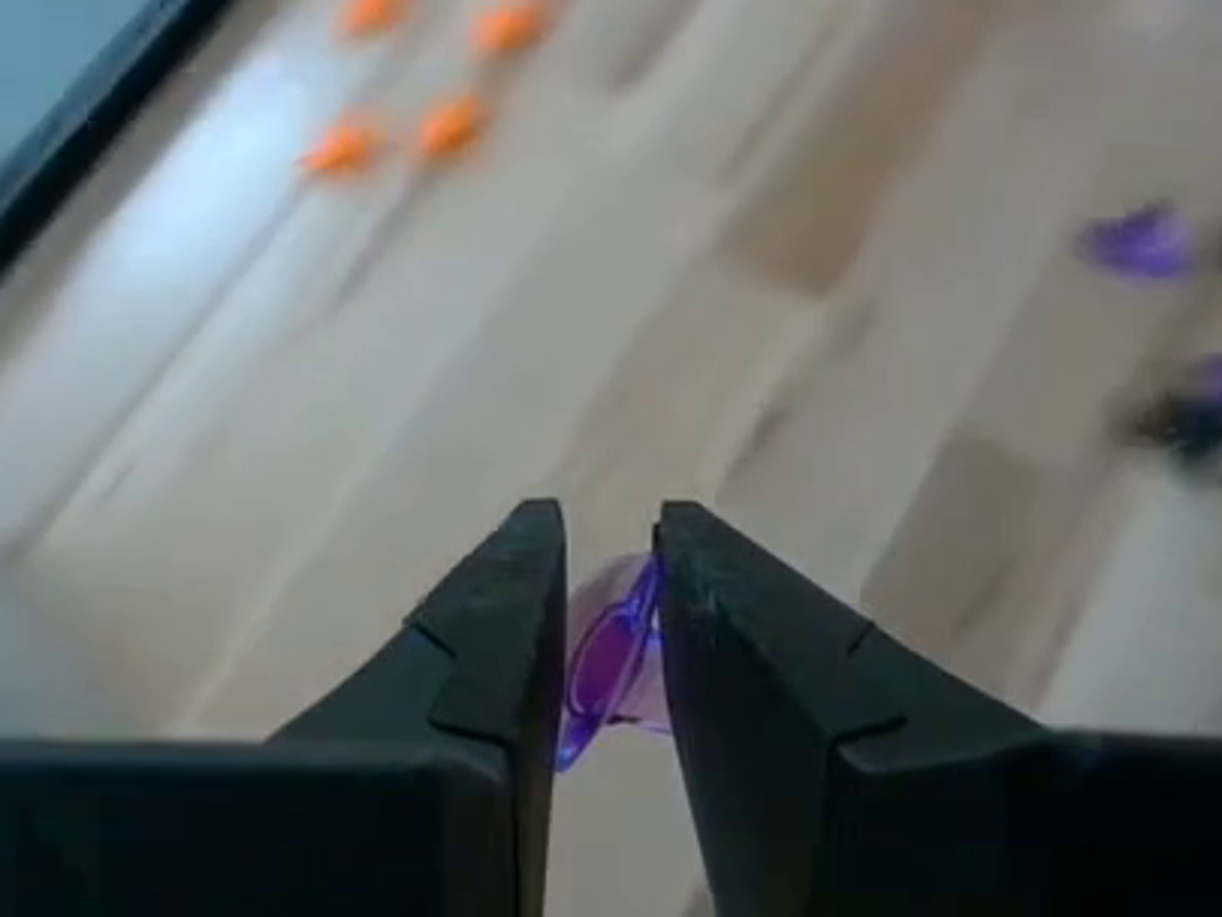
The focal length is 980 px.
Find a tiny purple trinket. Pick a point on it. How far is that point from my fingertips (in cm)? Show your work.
Where the fingertips would meet: pixel (618, 553), depth ≈ 11.0 cm
Tiny purple trinket: pixel (1136, 242), depth ≈ 25.5 cm
Forward = object depth − fingertip depth = 25.5 − 11.0 = 14.5 cm
Right of the fingertips ≈ 15.0 cm
Down from the fingertips ≈ -5.6 cm
Distance = √(forward² + right² + down²) = √(14.5² + 15.0² + (-5.6)²) = 21.6 cm
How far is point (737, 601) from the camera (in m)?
0.08
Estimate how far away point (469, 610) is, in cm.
7.7
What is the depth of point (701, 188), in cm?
30.0
